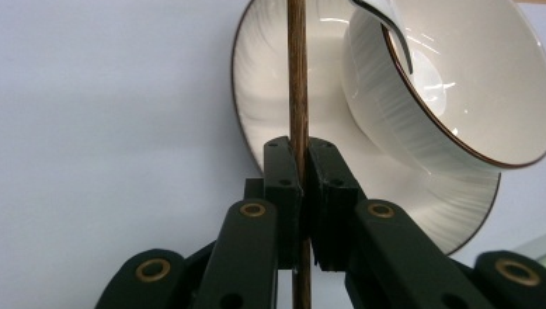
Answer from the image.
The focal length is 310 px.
Find the real distance, not the image one, between the brown chopstick at (295, 68) and the white saucer at (271, 96).
77 millimetres.
What is the distance between the camera and the brown chopstick at (295, 68)?
101 millimetres.
Does the white bowl at (461, 80) fall at a range of less than 400 millimetres from the camera?
Yes.
Say the depth of point (185, 211).
150 millimetres.
Is the distance from the camera to point (114, 208) greater than the distance to the white saucer at (271, 96)?
No.
